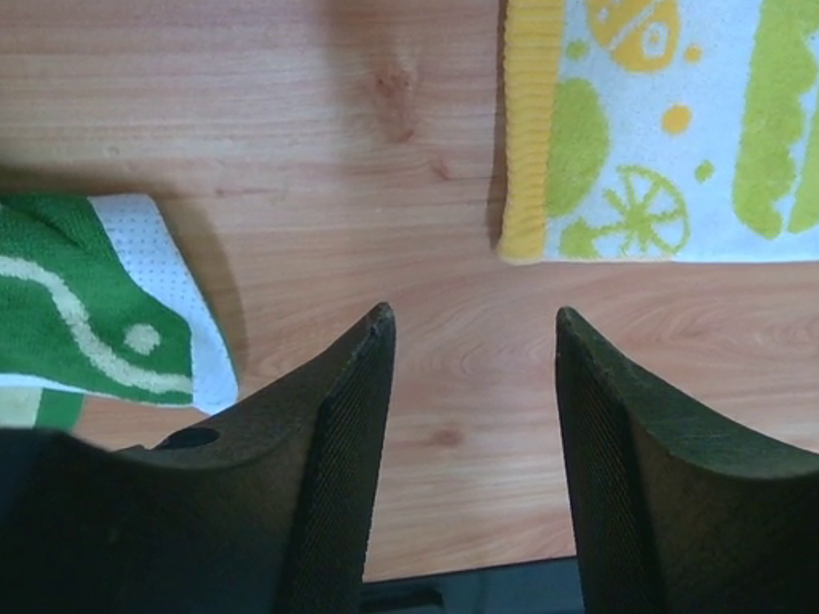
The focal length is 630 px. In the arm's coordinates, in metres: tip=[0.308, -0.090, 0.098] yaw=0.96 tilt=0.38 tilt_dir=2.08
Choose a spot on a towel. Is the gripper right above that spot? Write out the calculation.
Towel: at (79, 300)
Where the gripper would land: (433, 173)
Error right in the image ≈ -0.124 m
Error up in the image ≈ -0.033 m
Image right, in the arm's axes = (cos(yaw), sin(yaw)) = (cos(0.96), sin(0.96)) = (0.574, 0.819)
Image up, in the arm's axes = (-sin(yaw), cos(yaw)) = (-0.819, 0.574)
Move = error right × image right + error up × image up = -0.124 × (0.574, 0.819) + (-0.033) × (-0.819, 0.574) = (-0.044, -0.120) m
Goal = tip + move = (0.308, -0.090) + (-0.044, -0.120) = (0.264, -0.210) m
Length of the move = √((-0.044)² + (-0.120)²) = 0.128 m
Lined up (within 0.02 m)? 0.128 ≥ 0.02, so no
